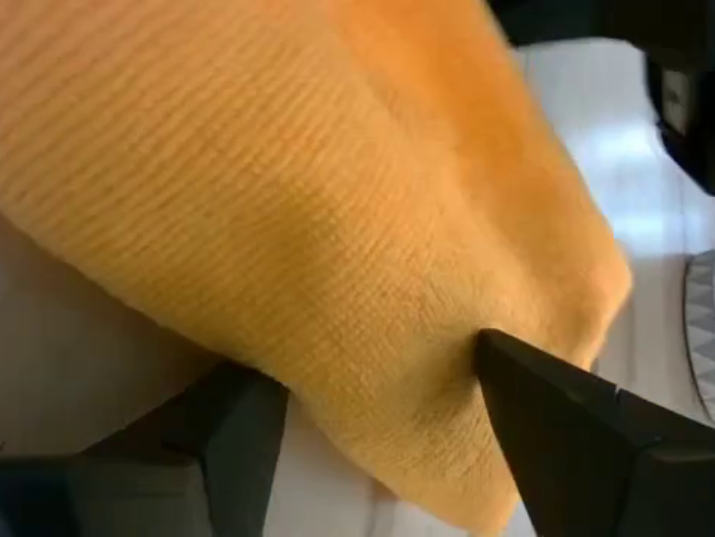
1. How far into the scene is pixel <556, 221>, counting from the camera? A rough figure will do.
125 millimeters.
2. Along the optical axis, what's the offset from pixel <432, 421> to pixel <674, 337>? A rough figure will do.
175 millimeters.
3. 200 millimeters: is the orange towel at <382, 343> farther than that from the camera?
No.
4. Depth to pixel <453, 178>, please. A rough figure will do.
112 millimeters.
5. How far off is pixel <630, 387> from whoever took this picture? A rough figure will do.
220 millimeters.
6. Check: pixel <249, 303> nearer than 60 millimeters to camera?
No.
7. What's the distance from my viewpoint to pixel <52, 418>? A rough figure will do.
67 millimeters.
8. What's the 3D distance the orange towel at <382, 343> to pixel <432, 421>? A rough figure will do.
24 millimeters.
